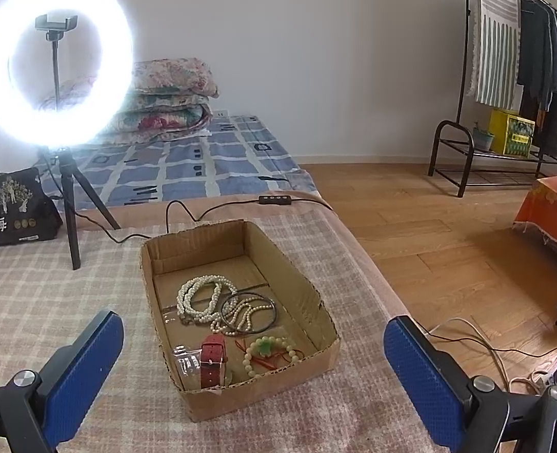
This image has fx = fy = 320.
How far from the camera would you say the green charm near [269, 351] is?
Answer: roughly 332mm
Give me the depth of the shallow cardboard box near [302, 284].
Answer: roughly 372mm
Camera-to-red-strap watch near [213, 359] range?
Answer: roughly 263mm
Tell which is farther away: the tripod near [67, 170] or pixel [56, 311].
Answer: the tripod near [67, 170]
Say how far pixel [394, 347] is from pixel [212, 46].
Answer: roughly 1702mm
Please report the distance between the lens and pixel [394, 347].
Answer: roughly 101mm
